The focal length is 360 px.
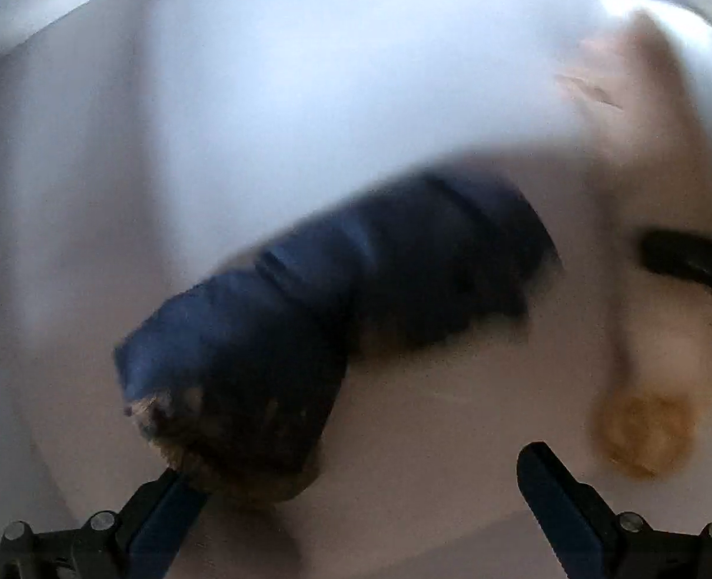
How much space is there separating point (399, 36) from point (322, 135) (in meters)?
0.066

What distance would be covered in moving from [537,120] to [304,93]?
4.14 inches

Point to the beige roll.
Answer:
(656, 350)

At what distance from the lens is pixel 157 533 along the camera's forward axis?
0.062 meters

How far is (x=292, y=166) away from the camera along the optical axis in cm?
11.5

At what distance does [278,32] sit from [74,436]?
17.5 cm

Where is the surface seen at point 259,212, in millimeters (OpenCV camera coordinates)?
(-31, -25, 113)

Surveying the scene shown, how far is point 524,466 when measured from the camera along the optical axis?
9.0 centimetres

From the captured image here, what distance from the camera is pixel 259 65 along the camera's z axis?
0.379 feet

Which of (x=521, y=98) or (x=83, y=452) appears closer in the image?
(x=83, y=452)

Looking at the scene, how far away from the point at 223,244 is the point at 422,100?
0.307 ft

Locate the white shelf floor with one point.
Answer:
(457, 427)

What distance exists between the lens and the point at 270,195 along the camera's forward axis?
114 mm

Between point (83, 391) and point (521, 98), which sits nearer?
point (83, 391)

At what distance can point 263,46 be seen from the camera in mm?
117

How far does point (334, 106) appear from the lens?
12.1 cm

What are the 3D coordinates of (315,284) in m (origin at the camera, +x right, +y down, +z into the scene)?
(-0.011, -0.001, 0.097)

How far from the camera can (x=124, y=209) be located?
0.104 m
